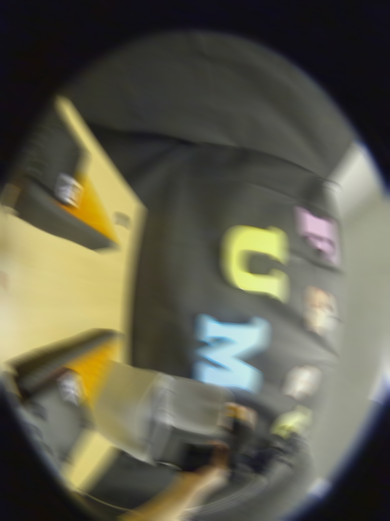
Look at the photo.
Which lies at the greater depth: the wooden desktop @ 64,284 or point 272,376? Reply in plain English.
Of the pair the wooden desktop @ 64,284 and point 272,376, the one farther out is point 272,376.
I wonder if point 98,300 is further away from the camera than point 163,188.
No
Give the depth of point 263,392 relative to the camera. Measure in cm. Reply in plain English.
The depth of point 263,392 is 58.8 centimetres.
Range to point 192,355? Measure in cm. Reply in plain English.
The camera is separated from point 192,355 by 66.2 centimetres.
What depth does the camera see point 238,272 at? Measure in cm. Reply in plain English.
Point 238,272 is at a depth of 71.4 centimetres.
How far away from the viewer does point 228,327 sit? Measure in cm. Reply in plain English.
Along the camera's viewing axis, point 228,327 is 66.2 centimetres out.
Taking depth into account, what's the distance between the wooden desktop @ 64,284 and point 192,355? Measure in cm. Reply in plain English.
The Euclidean distance from the wooden desktop @ 64,284 to point 192,355 measures 61.9 centimetres.
